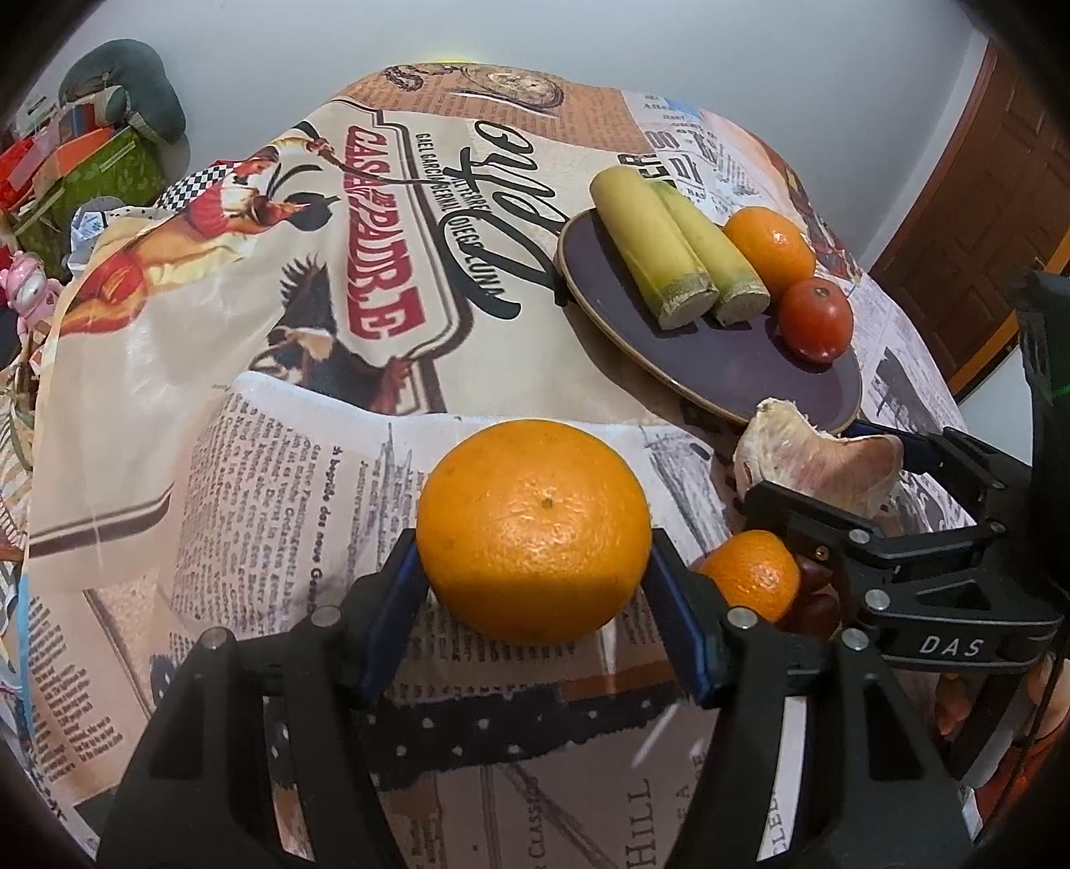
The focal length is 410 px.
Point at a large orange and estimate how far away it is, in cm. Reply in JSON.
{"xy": [533, 520], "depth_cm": 8.9}
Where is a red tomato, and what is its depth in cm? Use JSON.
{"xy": [815, 318], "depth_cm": 17.9}
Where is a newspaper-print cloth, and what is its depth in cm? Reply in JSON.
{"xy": [369, 263], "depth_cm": 19.2}
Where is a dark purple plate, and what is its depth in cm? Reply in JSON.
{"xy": [737, 366], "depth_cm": 19.1}
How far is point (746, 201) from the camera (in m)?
0.332
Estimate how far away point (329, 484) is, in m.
0.123
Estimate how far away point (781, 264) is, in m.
0.196
